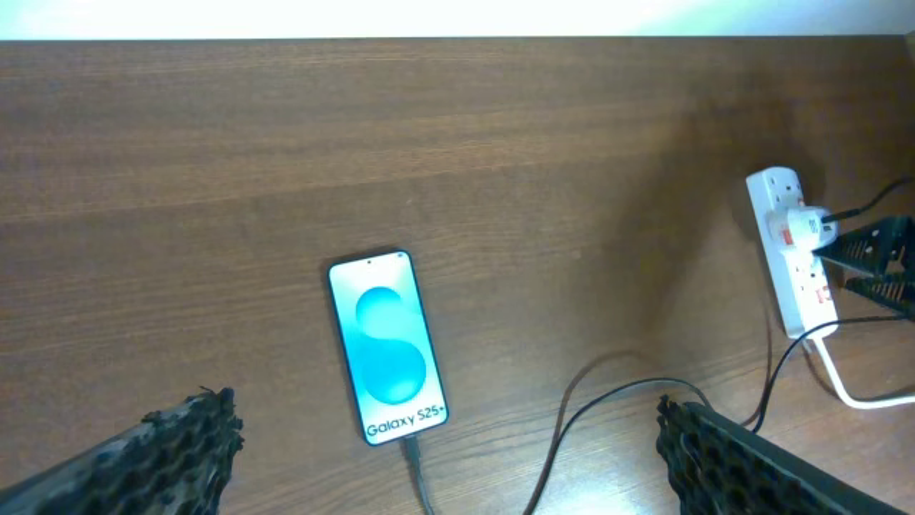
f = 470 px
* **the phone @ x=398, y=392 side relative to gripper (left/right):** Left.
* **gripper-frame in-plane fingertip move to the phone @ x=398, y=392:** Left: 5.2 cm, down: 20.9 cm.
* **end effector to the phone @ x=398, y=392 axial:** 23.9 cm.
